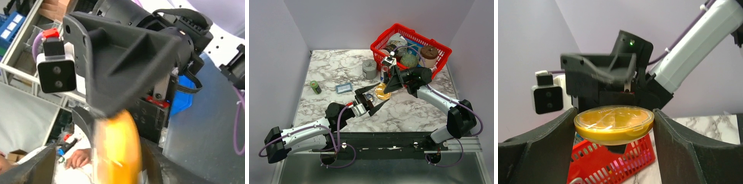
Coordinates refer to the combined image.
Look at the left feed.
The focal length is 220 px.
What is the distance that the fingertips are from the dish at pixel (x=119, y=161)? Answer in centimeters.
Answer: About 5.1 cm from the dish at pixel (x=119, y=161).
